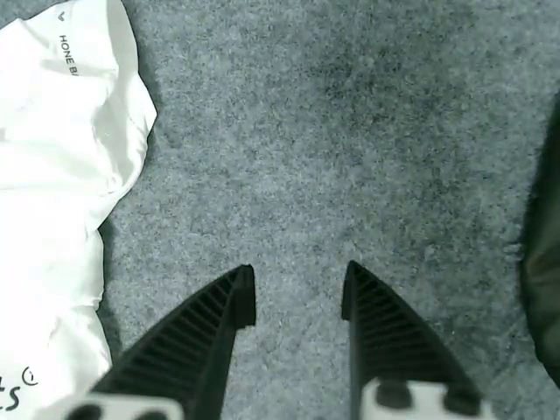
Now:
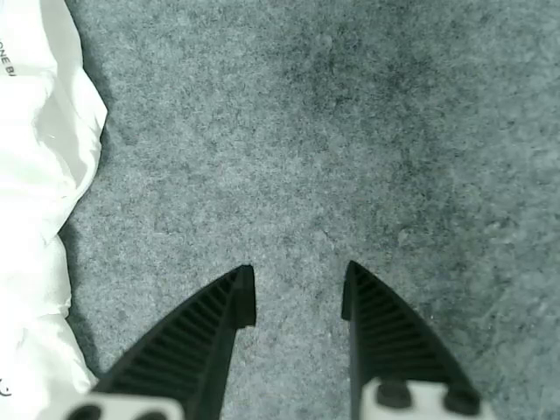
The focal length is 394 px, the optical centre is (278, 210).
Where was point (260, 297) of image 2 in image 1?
[286, 302]
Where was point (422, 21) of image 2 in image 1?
[459, 49]
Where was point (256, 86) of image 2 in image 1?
[298, 100]
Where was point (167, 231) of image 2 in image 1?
[202, 232]
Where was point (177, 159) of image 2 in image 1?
[217, 164]
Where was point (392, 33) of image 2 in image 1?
[430, 59]
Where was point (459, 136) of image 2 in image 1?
[488, 159]
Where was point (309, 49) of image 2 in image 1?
[351, 69]
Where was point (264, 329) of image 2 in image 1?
[288, 335]
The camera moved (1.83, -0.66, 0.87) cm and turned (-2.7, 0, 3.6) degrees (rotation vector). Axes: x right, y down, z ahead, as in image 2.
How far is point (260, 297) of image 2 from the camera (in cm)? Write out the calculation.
Match in image 1: (286, 302)
Lens distortion: small
Without the rotation = (286, 302) rotated by (2.7, 0, -3.6) degrees = (291, 282)
Shift in x = 291 − 260 = 31 px
Pixels from centre = 291 − 278 = 13 px
Depth = (focal length × move right − pixels from centre × move ahead) ÷ shift = (394 × 1.83 − 13 × 0.87) ÷ 31 = (721.02 − 11.31) ÷ 31 = 709.71 ÷ 31 = 22.9 cm
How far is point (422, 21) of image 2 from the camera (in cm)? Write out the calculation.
Match in image 1: (459, 49)
Lens distortion: small
Without the rotation = (459, 49) rotated by (2.7, 0, -3.6) degrees = (452, 15)
Shift in x = 452 − 422 = 30 px
Pixels from centre = 452 − 278 = 174 px
Depth = (focal length × move right − pixels from centre × move ahead) ÷ shift = (394 × 1.83 − 174 × 0.87) ÷ 30 = (721.02 − 151.38) ÷ 30 = 569.64 ÷ 30 = 19.0 cm
